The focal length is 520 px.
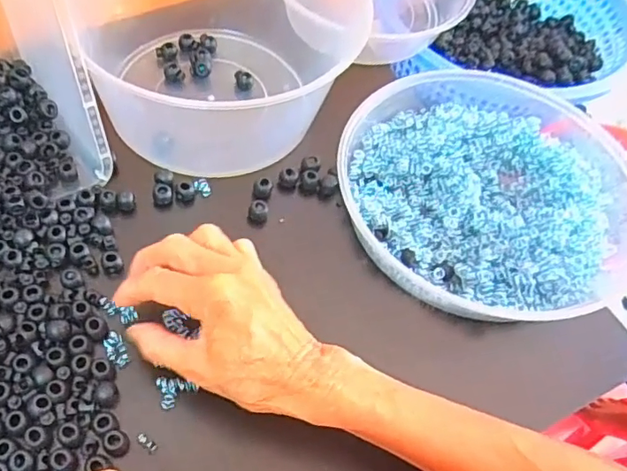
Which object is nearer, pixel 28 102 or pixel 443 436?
pixel 443 436

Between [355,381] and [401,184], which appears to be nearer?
[355,381]

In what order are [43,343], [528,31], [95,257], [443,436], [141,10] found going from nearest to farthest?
1. [443,436]
2. [43,343]
3. [95,257]
4. [141,10]
5. [528,31]

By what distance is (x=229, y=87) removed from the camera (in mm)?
494

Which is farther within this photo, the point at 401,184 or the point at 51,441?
the point at 401,184

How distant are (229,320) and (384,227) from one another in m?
0.173

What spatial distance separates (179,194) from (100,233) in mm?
71

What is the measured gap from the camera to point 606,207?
450mm

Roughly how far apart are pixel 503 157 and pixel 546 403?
0.198 metres

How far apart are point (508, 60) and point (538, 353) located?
36.0 cm

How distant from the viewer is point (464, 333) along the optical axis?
416mm

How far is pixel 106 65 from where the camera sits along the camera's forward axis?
1.502 feet

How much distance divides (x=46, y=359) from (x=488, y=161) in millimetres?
378

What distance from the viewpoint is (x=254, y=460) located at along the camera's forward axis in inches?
13.01

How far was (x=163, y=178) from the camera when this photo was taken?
403mm

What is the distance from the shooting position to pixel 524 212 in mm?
437

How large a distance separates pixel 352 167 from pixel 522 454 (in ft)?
0.786

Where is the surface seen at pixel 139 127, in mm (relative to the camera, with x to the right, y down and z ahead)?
(-143, -87, 413)

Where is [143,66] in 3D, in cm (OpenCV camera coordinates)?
(-15.9, -15.5, 47.9)

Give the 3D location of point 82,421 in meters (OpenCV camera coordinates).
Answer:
(-0.143, 0.116, 0.291)

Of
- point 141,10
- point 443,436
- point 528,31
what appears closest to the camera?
point 443,436

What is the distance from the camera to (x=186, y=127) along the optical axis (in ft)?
1.416

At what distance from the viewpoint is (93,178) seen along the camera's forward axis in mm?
391
